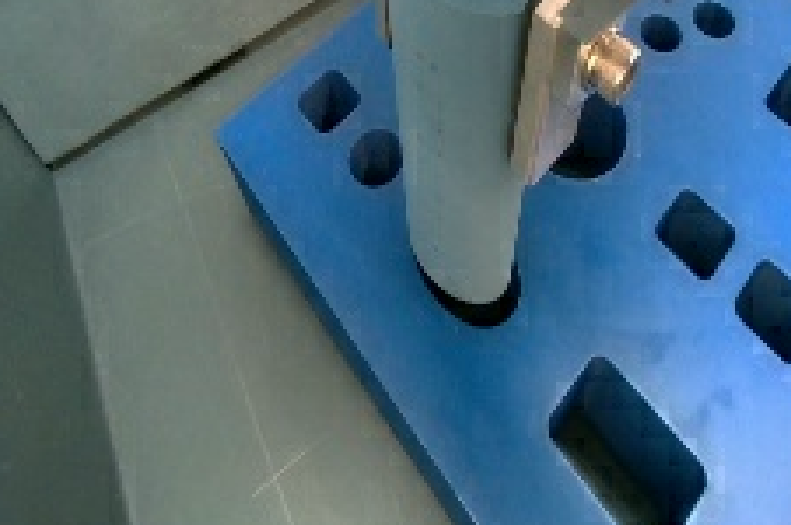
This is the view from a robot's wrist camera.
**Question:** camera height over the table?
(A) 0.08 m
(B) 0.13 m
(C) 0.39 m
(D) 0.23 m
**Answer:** (D) 0.23 m

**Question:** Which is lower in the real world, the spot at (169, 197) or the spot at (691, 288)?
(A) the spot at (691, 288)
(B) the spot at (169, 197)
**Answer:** (B) the spot at (169, 197)

